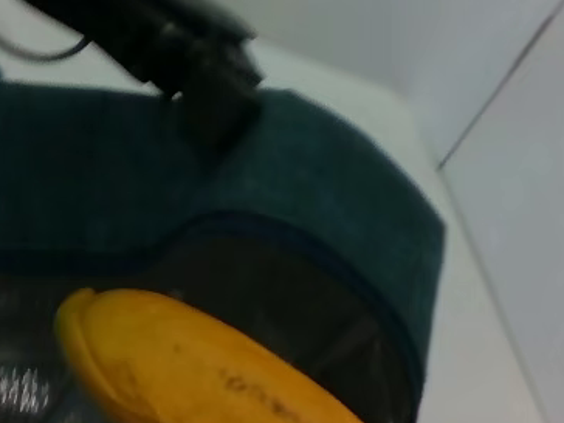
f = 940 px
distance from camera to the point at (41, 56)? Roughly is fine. around 26 in
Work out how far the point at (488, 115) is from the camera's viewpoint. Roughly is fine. around 29 in
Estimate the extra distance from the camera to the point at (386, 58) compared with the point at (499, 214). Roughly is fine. around 7 in
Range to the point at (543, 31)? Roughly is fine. around 28 in
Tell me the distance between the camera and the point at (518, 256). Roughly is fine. around 27 in
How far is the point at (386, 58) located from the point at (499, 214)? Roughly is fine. around 10 in
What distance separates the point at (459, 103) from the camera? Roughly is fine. around 30 in
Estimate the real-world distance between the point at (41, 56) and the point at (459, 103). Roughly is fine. around 13 in
